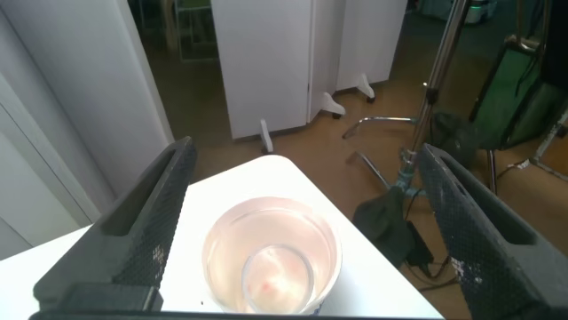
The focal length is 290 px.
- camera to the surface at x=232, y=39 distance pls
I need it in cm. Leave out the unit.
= 113.0
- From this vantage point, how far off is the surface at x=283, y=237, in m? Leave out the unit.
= 0.162
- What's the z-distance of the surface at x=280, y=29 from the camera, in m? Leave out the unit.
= 1.162
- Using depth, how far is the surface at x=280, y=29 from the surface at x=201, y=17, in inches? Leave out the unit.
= 61.8
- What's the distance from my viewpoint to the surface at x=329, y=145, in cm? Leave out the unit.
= 145.9
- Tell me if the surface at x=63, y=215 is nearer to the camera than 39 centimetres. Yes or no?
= no
